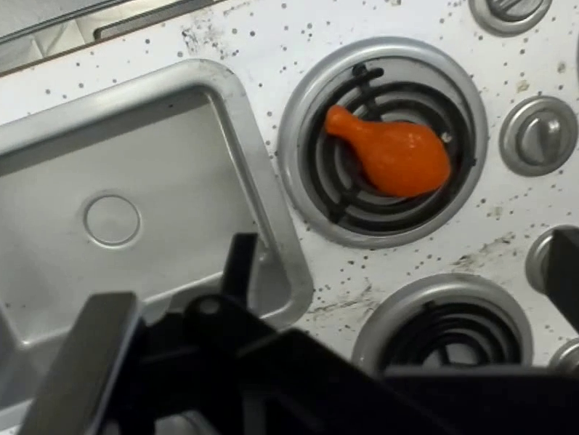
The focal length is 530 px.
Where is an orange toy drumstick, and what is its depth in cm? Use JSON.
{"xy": [402, 157], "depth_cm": 30.5}
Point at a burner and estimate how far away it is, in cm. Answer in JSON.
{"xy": [410, 98], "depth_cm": 31.6}
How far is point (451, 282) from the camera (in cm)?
36.6
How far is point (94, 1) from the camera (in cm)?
80.8
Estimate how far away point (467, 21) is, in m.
0.306
